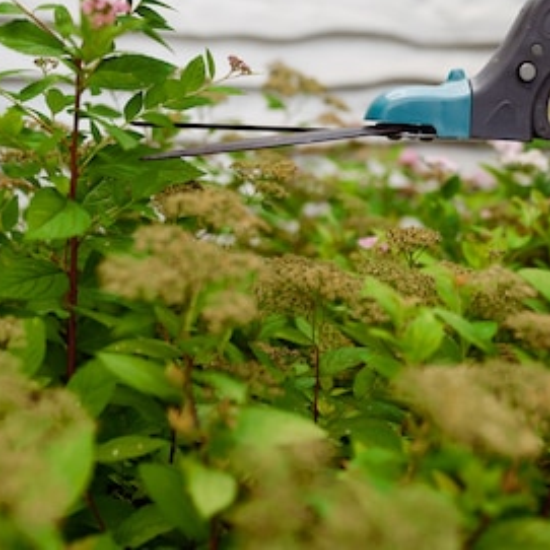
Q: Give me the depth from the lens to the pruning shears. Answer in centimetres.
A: about 76.1 centimetres
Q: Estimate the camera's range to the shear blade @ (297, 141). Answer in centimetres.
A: about 71.2 centimetres
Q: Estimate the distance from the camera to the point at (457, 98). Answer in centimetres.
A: about 75.2 centimetres
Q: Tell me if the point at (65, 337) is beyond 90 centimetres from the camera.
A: no
